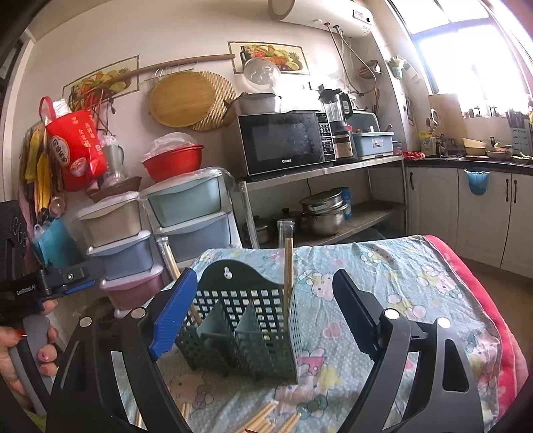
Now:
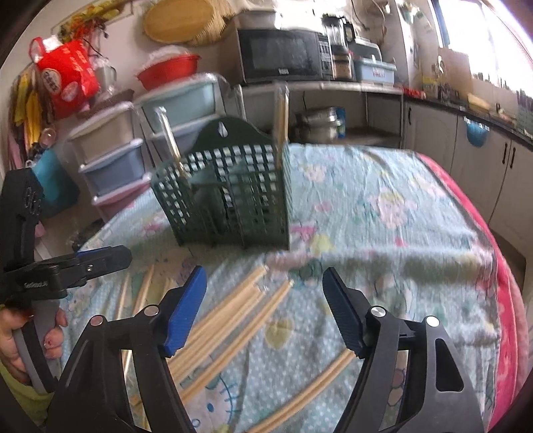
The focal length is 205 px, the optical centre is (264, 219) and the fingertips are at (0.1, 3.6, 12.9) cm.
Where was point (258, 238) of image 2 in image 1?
[268, 374]
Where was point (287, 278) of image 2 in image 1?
[295, 412]
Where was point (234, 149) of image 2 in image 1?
[241, 292]
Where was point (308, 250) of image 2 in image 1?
[315, 386]
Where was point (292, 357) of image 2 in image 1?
out of view
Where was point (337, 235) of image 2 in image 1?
[344, 365]
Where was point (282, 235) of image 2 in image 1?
[291, 373]
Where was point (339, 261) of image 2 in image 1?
[344, 395]
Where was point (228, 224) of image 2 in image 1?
[238, 359]
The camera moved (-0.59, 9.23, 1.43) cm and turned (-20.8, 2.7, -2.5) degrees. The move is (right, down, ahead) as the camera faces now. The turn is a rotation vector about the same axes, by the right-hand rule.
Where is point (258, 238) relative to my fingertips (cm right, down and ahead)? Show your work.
Same point in image 1: (268, 374)
Lens distortion: too large to triangulate
Depth ≈ 26.0 cm
Right of the camera = (x − centre x) × depth / focal length = (258 − 264) × 26.0 / 205 = -0.8 cm
Down from the camera = (y − centre y) × depth / focal length = (238 − 219) × 26.0 / 205 = 2.4 cm
Offset = (right, down, depth) − fingertips = (-0.8, 2.4, 26.0) − (0.1, 3.6, 12.9) = (-0.9, -1.2, 13.1) cm
Between the fingers? no
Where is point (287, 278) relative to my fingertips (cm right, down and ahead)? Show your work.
Same point in image 1: (295, 412)
Lens distortion: too large to triangulate
Depth ≈ 21.6 cm
Right of the camera ≈ 2.5 cm
Down from the camera ≈ 6.5 cm
Offset = (right, down, depth) − fingertips = (2.5, 6.5, 21.6) − (0.1, 3.6, 12.9) = (2.4, 2.9, 8.7) cm
Between the fingers? no
